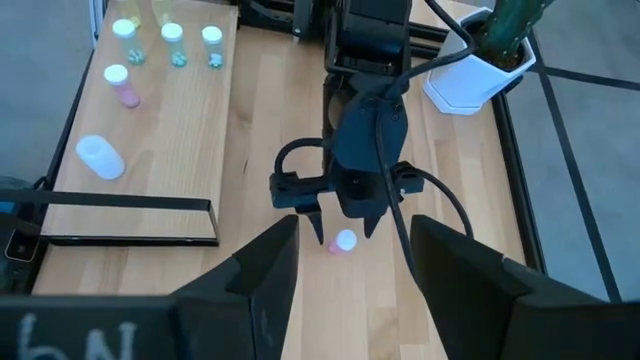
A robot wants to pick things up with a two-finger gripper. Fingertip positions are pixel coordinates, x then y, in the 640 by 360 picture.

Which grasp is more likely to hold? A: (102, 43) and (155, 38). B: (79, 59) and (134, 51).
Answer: A

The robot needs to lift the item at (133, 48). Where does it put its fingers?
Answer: [[105, 43], [154, 45]]

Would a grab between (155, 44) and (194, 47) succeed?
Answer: Yes

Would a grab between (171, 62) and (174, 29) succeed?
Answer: Yes

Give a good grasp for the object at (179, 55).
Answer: [[157, 47], [192, 44]]

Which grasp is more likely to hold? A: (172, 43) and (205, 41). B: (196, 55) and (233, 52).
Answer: B

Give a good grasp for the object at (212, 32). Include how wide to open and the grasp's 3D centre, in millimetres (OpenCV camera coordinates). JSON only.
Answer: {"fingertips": [[197, 50], [229, 50]], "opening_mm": 47, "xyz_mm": [-162, -195, 493]}

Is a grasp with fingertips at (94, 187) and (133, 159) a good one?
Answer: No

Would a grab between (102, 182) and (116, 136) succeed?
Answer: Yes

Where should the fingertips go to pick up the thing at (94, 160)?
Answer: [[80, 171], [122, 146]]

